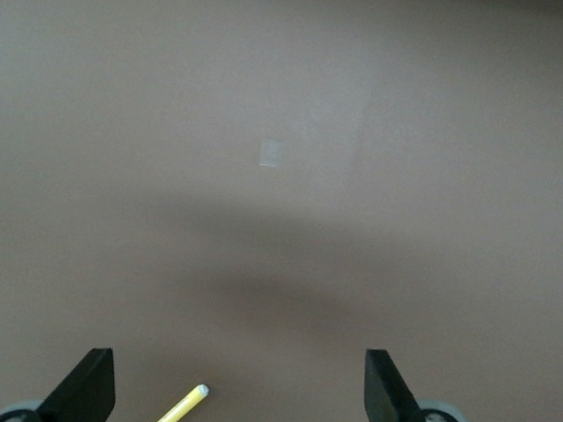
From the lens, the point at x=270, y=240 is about 50 cm away.
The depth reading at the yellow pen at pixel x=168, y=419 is 52 cm.
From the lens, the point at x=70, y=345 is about 53 cm away.
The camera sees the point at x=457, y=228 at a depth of 49 cm.
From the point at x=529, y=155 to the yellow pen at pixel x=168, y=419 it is 52 cm.
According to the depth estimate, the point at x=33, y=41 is 48 cm from the camera.
